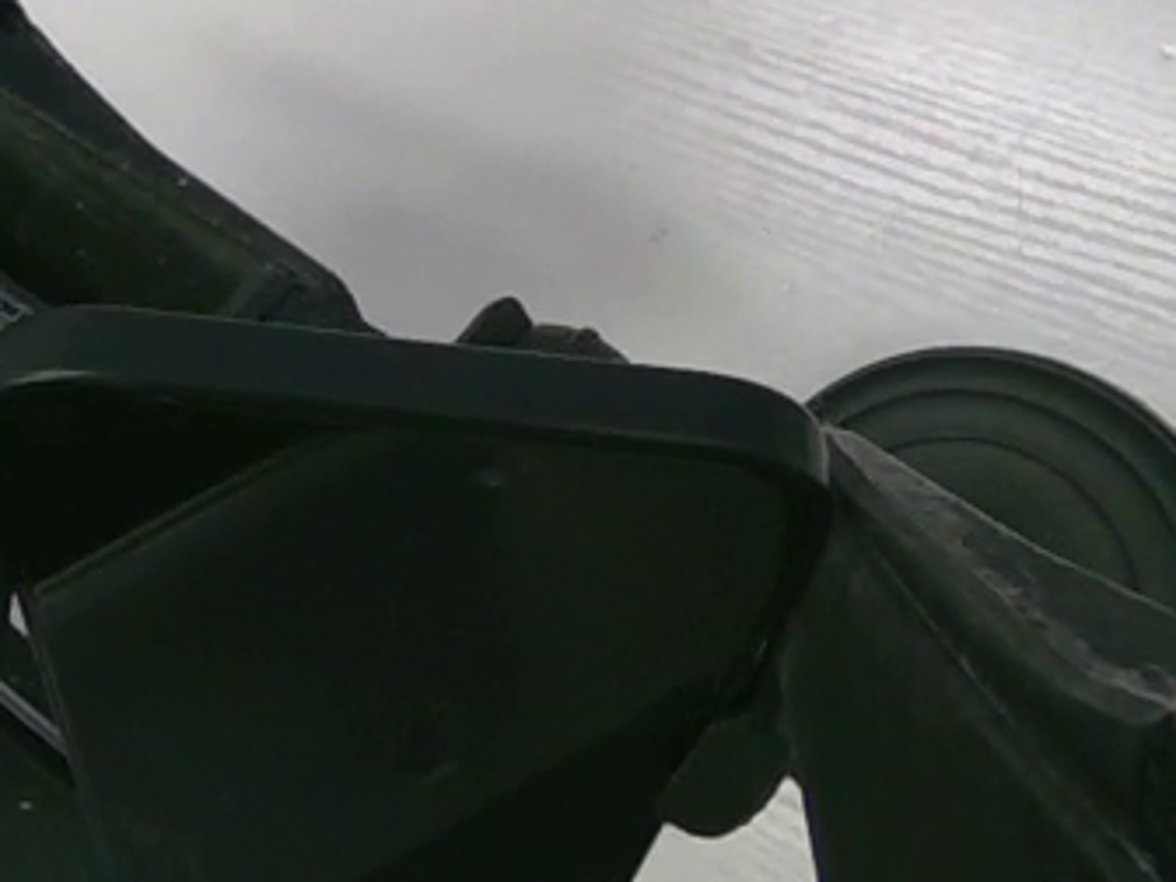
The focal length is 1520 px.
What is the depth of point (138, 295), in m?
0.193
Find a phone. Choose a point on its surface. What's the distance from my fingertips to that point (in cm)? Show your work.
Where the fingertips would meet: at (396, 444), depth ~ 14.9 cm
Phone: at (404, 635), depth ~ 13.3 cm
Forward = object depth - fingertip depth = 13.3 - 14.9 = -1.6 cm
Right of the fingertips ~ 0.1 cm
Down from the fingertips ~ 1.5 cm
Total distance = sqrt(forward**2 + right**2 + down**2) = sqrt((-1.6)**2 + 0.1**2 + 1.5**2) = 2.2 cm
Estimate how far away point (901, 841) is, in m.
0.107
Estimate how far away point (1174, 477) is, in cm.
30.7
